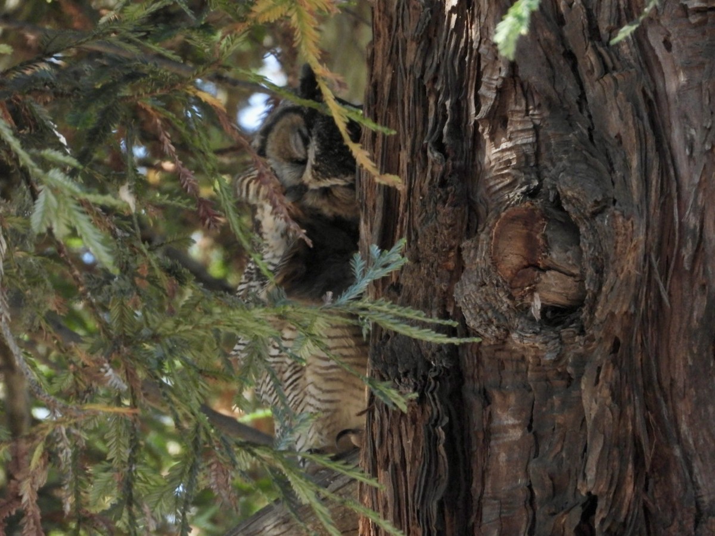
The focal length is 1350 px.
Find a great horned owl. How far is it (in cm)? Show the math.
Pixel: (310, 265)
Opposite edges: (304, 68), (326, 451)
Span in the image = √((326 − 304)² + (451 − 68)²) = 384 px
Real span ≈ 43.0 cm
Distance from the camera = focal length × real span / span in the image = 1350 × 43.0 / 384 = 151.2 cm
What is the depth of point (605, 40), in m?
1.119
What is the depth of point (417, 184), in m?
1.195
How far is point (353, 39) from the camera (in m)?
1.891
